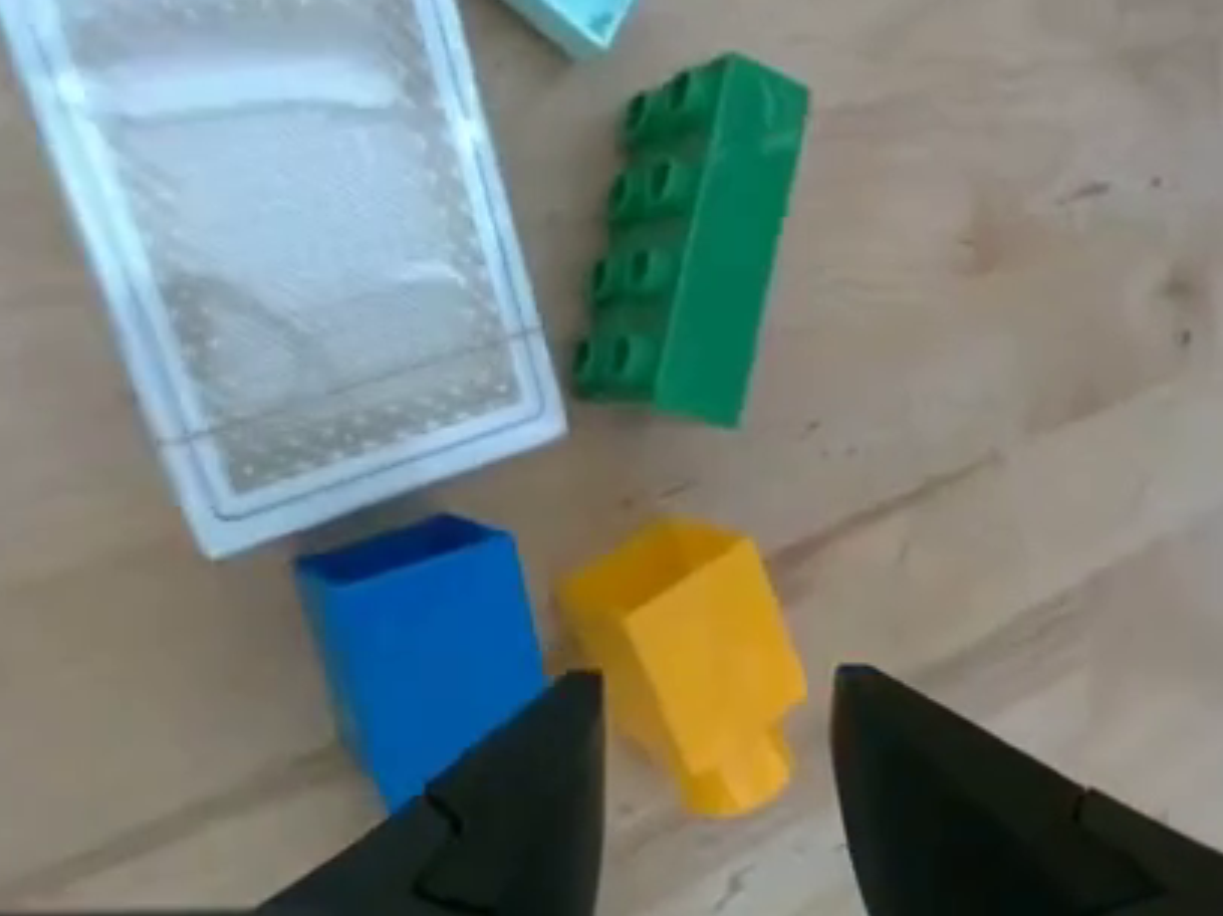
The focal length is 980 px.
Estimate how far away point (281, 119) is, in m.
0.148
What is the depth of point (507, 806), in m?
0.072
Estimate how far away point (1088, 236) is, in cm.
26.6
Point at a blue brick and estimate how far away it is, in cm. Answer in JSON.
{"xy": [423, 646], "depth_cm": 15.6}
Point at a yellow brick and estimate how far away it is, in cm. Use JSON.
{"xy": [685, 655], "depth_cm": 18.1}
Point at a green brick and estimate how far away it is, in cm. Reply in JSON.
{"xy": [688, 239], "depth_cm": 17.0}
